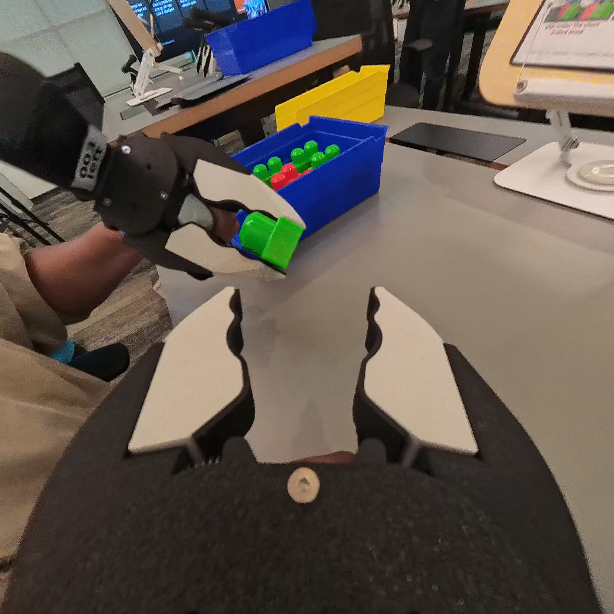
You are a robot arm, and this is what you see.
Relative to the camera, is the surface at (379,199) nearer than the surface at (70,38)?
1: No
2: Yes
2

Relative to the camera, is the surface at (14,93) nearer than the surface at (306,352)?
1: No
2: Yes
2

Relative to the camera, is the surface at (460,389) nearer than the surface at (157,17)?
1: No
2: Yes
2

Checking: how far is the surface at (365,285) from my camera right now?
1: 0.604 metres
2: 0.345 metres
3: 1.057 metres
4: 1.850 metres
2

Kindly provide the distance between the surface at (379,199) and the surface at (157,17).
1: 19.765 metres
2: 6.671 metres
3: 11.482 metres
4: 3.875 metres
4

